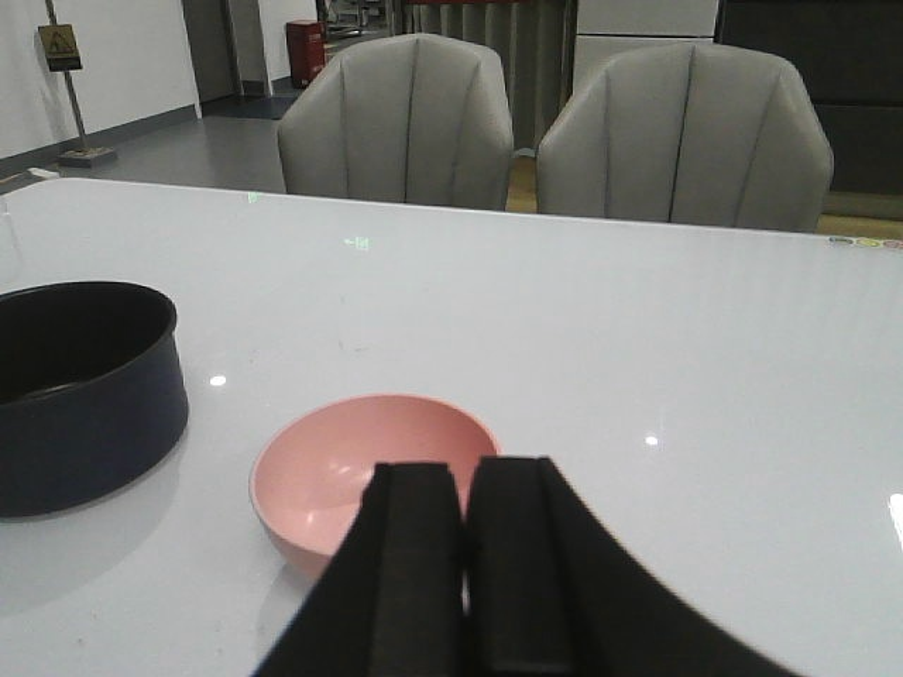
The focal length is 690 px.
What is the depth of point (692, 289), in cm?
69.2
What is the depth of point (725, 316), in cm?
64.2
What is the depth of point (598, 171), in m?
1.219
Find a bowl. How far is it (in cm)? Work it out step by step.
Pixel: (312, 473)
Edge pixels: (260, 518), (472, 418)
Span in the image = √((472 − 260)² + (518 − 418)²) = 234 px
Physical span ≈ 13.0 cm
Depth = focal length × physical span / span in the image = 690 × 13.0 / 234 = 38.3 cm
